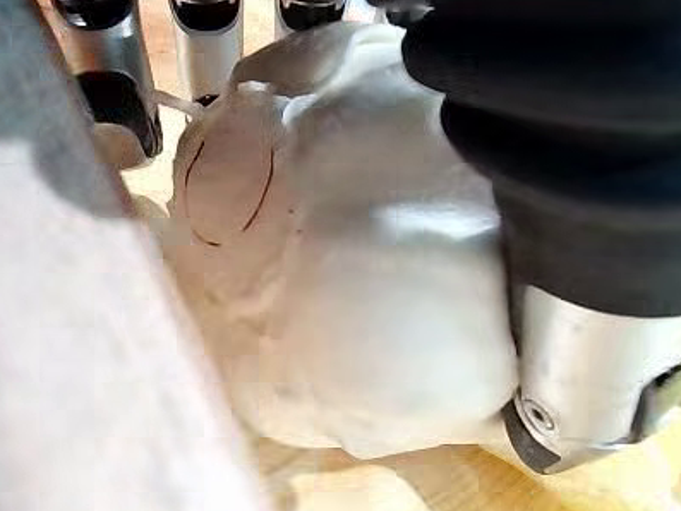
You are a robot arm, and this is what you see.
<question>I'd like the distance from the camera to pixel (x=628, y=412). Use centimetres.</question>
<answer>Close to 8.1 centimetres.</answer>
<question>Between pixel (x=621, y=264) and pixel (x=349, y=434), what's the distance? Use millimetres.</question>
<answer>I'd say 45 millimetres.</answer>
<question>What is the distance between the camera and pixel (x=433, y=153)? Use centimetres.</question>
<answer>Approximately 7.7 centimetres.</answer>
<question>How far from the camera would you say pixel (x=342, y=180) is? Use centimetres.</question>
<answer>That's 8.1 centimetres.</answer>
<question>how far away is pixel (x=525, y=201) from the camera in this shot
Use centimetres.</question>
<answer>6.6 centimetres, roughly.</answer>
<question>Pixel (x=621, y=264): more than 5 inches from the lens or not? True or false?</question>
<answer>false</answer>
